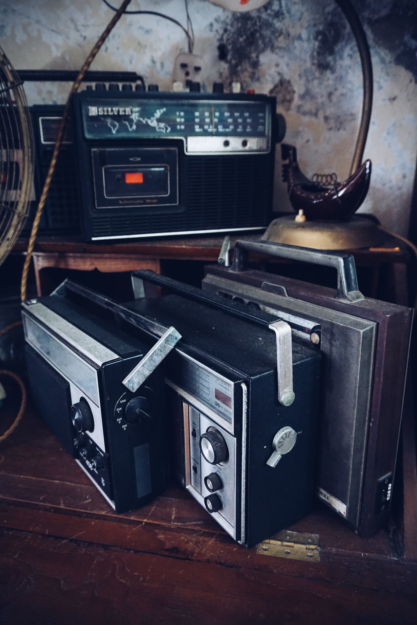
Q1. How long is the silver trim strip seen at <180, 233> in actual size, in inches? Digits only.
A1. 10.5

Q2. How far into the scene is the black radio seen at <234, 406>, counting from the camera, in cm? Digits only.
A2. 63.2

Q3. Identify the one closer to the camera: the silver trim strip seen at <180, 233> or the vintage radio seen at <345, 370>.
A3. vintage radio

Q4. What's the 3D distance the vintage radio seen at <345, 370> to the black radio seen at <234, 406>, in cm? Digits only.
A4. 12.5

